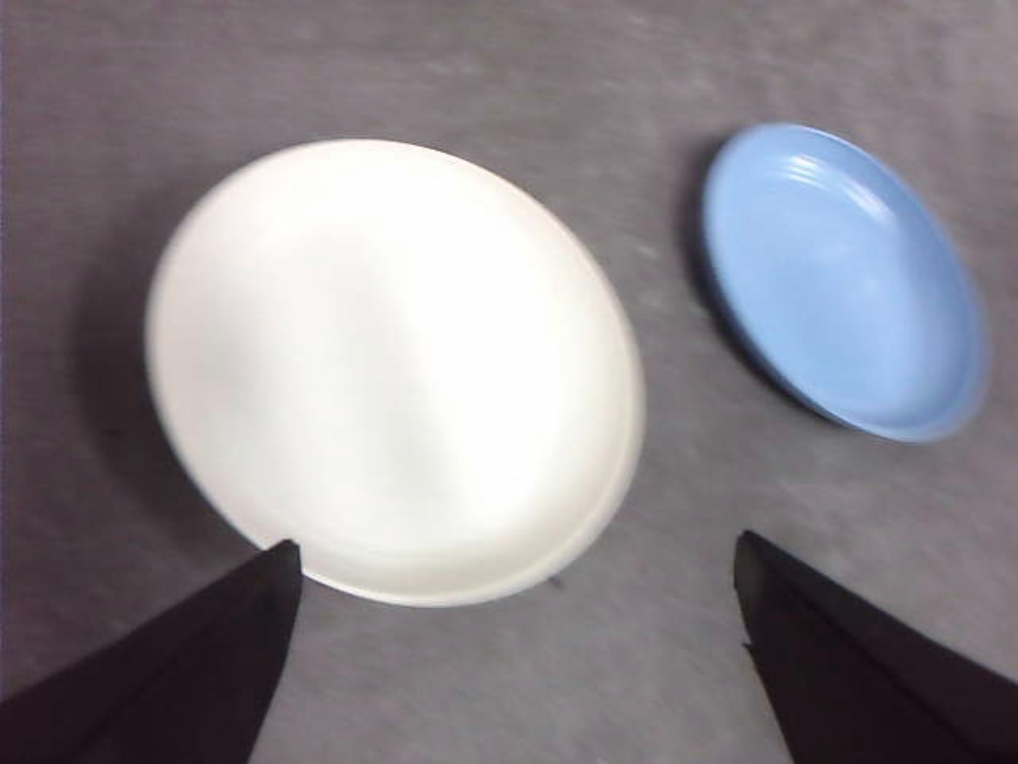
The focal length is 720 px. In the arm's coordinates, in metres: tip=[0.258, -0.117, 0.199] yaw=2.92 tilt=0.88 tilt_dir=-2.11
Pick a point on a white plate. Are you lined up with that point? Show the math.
White plate: at (398, 382)
Going straight down, the gripper lands at: (359, 661)
Offset right in the picture ≈ 0.003 m
Offset up in the picture ≈ 0.112 m
Picture right, in the arm's axes = (cos(yaw), sin(yaw)) = (cos(2.92), sin(2.92)) = (-0.976, 0.220)
Picture up, in the arm's axes = (-sin(yaw), cos(yaw)) = (-0.220, -0.976)
Move = offset right · picture right + offset up · picture up = 0.003 · (-0.976, 0.220) + 0.112 · (-0.220, -0.976) = (-0.028, -0.109) m
New position = tip + move = (0.258, -0.117) + (-0.028, -0.109) = (0.230, -0.226) m
Length of the move = √((-0.028)² + (-0.109)²) = 0.113 m
Lined up (within 0.02 m)? 0.113 ≥ 0.02, so no
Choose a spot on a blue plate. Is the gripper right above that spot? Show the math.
Blue plate: at (847, 290)
Going straight down, the gripper lands at: (359, 661)
Offset right in the picture ≈ 0.279 m
Offset up in the picture ≈ 0.225 m
Picture right, in the arm's axes = (cos(yaw), sin(yaw)) = (cos(2.92), sin(2.92)) = (-0.976, 0.220)
Picture up, in the arm's axes = (-sin(yaw), cos(yaw)) = (-0.220, -0.976)
Move = offset right · picture right + offset up · picture up = 0.279 · (-0.976, 0.220) + 0.225 · (-0.220, -0.976) = (-0.322, -0.158) m
New position = tip + move = (0.258, -0.117) + (-0.322, -0.158) = (-0.064, -0.275) m
Length of the move = √((-0.322)² + (-0.158)²) = 0.359 m
Lined up (within 0.02 m)? 0.359 ≥ 0.02, so no
